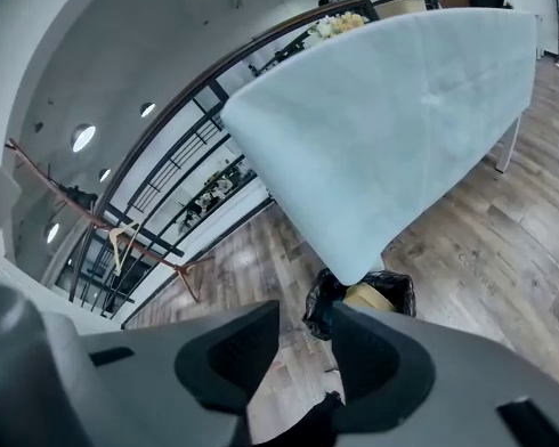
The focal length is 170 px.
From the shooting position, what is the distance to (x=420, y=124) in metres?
0.14

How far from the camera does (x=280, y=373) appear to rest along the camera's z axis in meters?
0.65

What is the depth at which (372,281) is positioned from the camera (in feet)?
1.30

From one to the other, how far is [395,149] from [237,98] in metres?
0.17

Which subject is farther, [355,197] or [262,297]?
[262,297]

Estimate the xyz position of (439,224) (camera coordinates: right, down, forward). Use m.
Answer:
(0.679, 0.008, 0.551)

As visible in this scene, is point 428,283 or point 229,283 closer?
point 428,283

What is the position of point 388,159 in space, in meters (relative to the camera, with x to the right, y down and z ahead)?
(0.118, -0.071, 0.159)

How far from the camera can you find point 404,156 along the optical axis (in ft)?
0.53

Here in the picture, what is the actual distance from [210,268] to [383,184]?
1457 mm

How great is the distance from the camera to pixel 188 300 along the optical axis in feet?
4.40

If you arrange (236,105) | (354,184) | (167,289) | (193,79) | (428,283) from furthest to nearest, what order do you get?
(167,289) → (193,79) → (428,283) → (354,184) → (236,105)

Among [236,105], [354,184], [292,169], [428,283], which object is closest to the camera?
[236,105]

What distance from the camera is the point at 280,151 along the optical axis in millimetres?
129

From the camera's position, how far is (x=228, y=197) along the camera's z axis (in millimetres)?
1430

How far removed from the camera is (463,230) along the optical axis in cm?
47.2

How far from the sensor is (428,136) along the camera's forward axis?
0.497 feet

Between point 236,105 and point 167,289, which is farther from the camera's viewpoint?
point 167,289

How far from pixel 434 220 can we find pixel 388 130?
2.342ft

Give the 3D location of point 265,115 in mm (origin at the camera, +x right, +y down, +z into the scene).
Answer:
(-12, -77, 112)

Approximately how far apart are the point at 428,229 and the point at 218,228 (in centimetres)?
151.9

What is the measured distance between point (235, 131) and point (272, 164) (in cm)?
3.8

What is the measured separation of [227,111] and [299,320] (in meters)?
0.85
